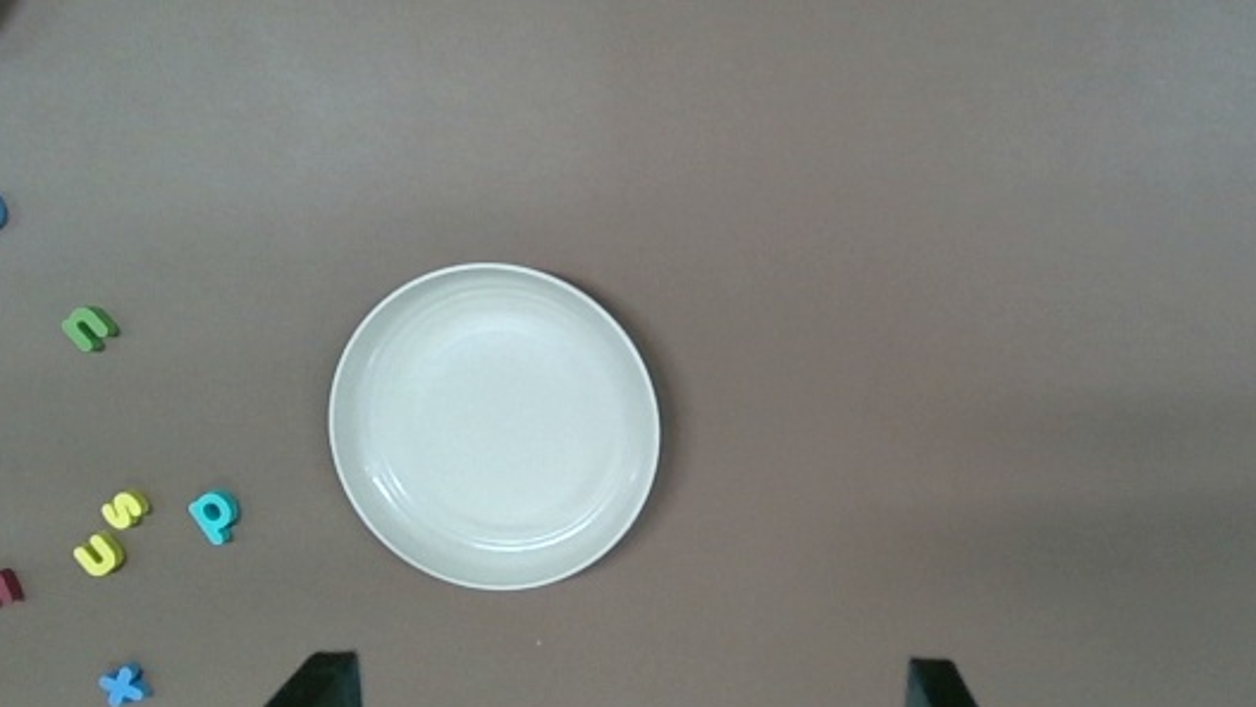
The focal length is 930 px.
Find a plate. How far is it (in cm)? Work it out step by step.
Position in the image: (493, 397)
Edge pixels: (330, 426), (657, 426)
Apparent size = 657 - 330 = 327 px
Real size ≈ 19.6 cm
Distance from the camera = focal length · real size / apparent size = 930 · 19.6 / 327 = 55.7 cm
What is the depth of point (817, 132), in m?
0.54
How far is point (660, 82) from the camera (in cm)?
53.8
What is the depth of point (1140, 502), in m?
0.56
